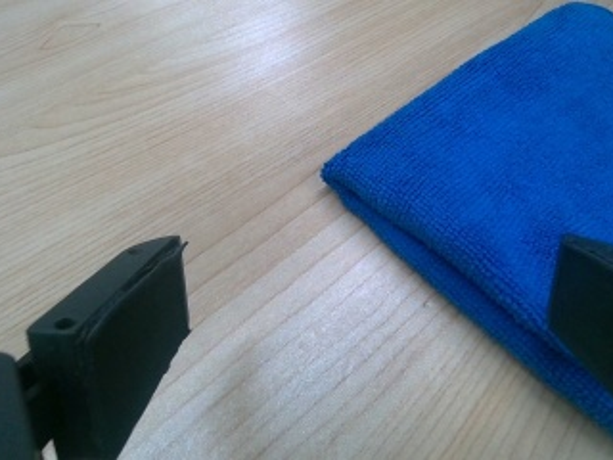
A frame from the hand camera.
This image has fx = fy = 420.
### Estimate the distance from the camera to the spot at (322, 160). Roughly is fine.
approx. 17 centimeters

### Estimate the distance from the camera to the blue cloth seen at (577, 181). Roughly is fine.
approx. 14 centimeters

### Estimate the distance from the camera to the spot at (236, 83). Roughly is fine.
approx. 20 centimeters

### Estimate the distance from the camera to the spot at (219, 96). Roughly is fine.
approx. 19 centimeters

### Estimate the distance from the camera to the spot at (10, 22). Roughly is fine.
approx. 23 centimeters

